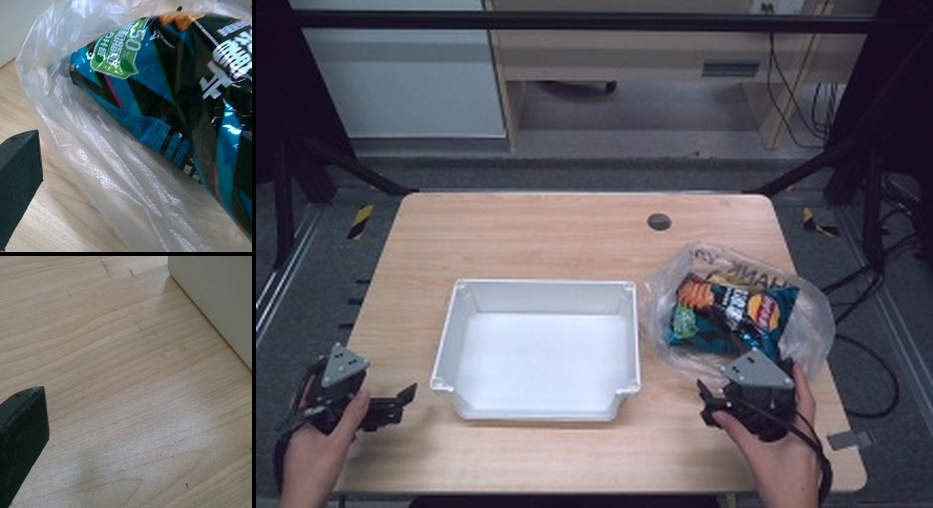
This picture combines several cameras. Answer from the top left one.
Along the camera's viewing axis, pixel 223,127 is 13 cm out.
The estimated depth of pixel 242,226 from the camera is 12 cm.
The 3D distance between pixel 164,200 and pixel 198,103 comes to 8 cm.
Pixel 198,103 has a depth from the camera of 15 cm.
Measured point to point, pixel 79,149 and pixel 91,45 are 8 cm apart.
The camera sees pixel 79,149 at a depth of 17 cm.
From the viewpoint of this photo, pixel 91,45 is 17 cm away.
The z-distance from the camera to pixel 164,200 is 18 cm.
